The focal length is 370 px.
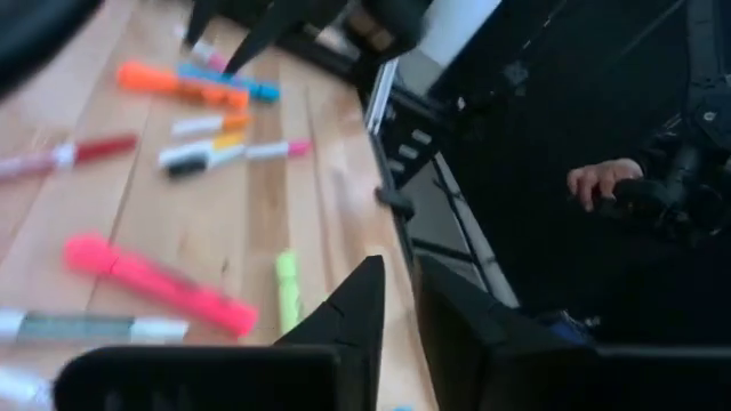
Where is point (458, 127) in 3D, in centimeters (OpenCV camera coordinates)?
(18.4, -16.6, 75.2)

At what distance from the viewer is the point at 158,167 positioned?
0.989 ft

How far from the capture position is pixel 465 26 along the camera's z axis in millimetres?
3058

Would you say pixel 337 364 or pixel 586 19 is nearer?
pixel 337 364

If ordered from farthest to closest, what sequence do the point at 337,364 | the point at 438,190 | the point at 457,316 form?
the point at 438,190
the point at 457,316
the point at 337,364

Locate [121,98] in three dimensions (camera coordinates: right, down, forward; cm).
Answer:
(-21.7, -9.7, 32.3)

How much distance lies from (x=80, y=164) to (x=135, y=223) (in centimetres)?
5.9

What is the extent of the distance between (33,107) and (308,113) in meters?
0.28

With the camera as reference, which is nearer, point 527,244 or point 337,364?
point 337,364

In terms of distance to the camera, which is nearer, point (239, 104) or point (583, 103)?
point (239, 104)

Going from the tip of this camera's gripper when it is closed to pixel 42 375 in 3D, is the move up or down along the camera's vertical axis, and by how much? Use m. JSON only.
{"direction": "down", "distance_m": 0.065}

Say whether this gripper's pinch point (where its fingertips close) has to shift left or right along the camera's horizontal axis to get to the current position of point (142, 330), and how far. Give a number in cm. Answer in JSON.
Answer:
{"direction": "left", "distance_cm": 14.3}

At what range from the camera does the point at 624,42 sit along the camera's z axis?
1.87 meters

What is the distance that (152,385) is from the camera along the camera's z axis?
0.117 feet

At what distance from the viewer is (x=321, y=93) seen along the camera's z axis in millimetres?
554

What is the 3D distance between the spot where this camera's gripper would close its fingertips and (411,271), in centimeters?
30.9

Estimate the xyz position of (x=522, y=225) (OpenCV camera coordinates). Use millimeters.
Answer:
(906, 97, 2162)

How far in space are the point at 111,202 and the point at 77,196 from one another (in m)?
0.02

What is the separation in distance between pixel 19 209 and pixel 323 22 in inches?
8.63

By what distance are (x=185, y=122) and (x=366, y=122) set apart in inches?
11.31

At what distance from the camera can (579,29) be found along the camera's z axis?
6.853 feet

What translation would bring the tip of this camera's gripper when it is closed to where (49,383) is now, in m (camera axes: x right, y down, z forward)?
(-0.166, 0.067, 0.070)

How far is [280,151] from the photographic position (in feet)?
1.30

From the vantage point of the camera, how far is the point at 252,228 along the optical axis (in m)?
0.32

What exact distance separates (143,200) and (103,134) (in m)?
0.07

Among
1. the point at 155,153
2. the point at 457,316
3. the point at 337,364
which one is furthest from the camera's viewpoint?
the point at 155,153

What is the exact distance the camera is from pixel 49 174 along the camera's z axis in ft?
0.81
